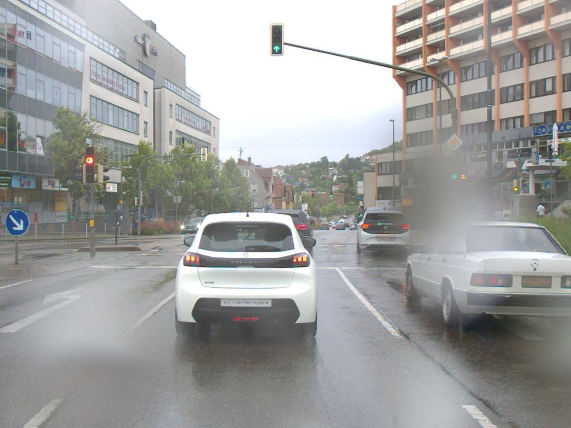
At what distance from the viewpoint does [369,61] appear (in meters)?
23.8

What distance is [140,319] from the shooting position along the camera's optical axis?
382 inches

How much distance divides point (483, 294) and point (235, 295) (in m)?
3.01

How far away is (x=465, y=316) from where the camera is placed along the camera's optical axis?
9142 mm

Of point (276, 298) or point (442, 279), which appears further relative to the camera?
point (442, 279)

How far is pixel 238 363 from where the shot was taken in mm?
7855

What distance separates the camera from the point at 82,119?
57.4m

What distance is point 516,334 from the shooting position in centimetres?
883

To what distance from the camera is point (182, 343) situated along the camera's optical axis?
8.02m

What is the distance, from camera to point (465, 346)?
8560 mm

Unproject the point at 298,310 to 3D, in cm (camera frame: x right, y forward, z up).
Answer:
(14, 787, -99)

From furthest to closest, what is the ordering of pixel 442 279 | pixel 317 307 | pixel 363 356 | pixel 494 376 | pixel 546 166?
pixel 546 166 → pixel 442 279 → pixel 494 376 → pixel 317 307 → pixel 363 356

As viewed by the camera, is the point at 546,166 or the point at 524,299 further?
the point at 546,166

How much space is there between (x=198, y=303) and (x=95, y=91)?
66269mm

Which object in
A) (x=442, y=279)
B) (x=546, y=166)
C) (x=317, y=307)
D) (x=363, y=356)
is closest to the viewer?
(x=363, y=356)

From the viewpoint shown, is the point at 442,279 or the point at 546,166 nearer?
the point at 442,279

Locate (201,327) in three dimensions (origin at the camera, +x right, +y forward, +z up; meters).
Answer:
(-0.96, 8.26, -1.23)

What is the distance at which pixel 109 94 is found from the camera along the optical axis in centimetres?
7445

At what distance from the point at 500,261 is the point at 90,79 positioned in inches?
2581

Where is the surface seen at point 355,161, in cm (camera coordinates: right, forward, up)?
(78, 806, 55)

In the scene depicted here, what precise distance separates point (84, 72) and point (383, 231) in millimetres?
51344

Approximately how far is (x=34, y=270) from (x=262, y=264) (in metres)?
9.95

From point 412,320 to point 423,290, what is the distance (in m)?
1.93
